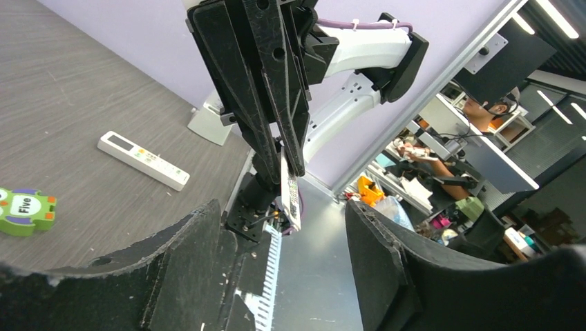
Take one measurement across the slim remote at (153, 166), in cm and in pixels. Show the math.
Real size ≈ 15.0 cm
Edges: (101, 137), (185, 184)
Size in pixels = √((185 - 101)² + (184 - 137)²) = 96 px
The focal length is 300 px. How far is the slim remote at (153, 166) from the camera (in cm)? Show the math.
Distance = focal length · real size / size in pixels = 300 · 15.0 / 96 = 46.9 cm
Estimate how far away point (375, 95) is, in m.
0.518
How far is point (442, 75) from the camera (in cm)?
75.9
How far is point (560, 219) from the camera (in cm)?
380.3
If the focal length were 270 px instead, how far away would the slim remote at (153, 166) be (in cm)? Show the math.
Distance = focal length · real size / size in pixels = 270 · 15.0 / 96 = 42.2 cm
